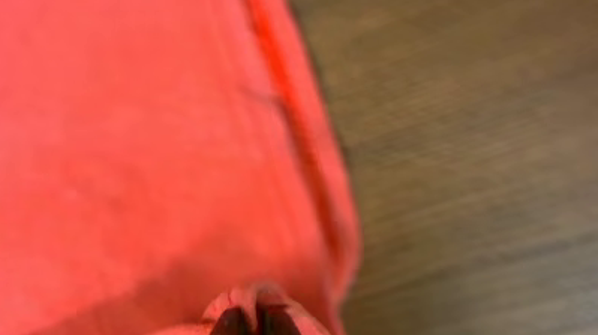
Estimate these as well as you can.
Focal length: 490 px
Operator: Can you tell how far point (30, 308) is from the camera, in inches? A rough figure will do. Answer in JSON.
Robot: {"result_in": 7}
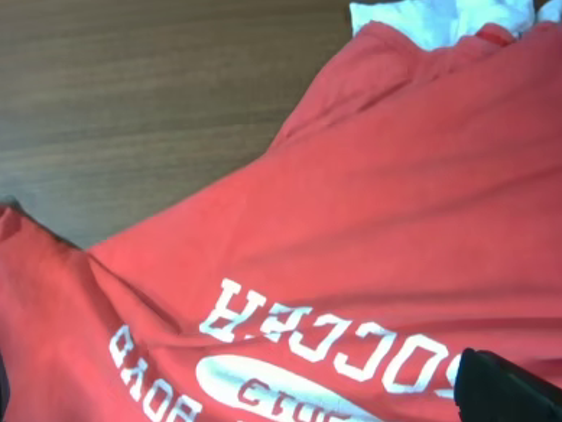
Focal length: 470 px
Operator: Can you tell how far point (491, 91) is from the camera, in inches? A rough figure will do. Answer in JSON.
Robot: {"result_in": 16}
